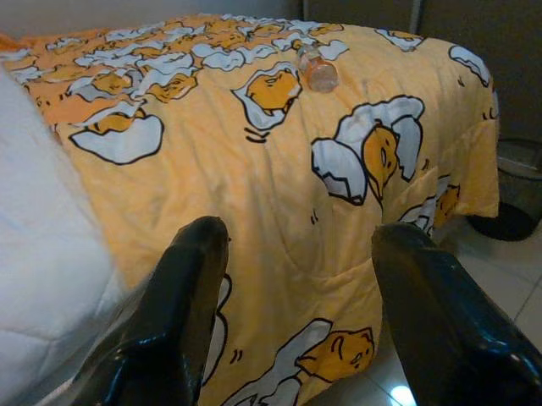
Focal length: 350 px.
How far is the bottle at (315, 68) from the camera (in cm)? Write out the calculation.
Actual size: about 4.9 cm
Opposite edges: (304, 75), (328, 61)
Size in pixels = sqrt((328 - 304)^2 + (75 - 61)^2) = 28 px
Depth = focal length * actual size / size in pixels = 350 * 4.9 / 28 = 61.3 cm
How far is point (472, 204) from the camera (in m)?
0.82
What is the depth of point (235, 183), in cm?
42.3
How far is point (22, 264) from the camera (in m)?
0.35
